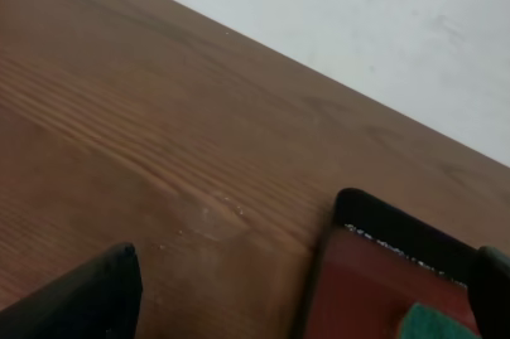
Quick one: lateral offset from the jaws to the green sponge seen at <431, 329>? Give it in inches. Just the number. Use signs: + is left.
-3.3
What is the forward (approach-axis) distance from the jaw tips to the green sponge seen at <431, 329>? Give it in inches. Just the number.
4.4
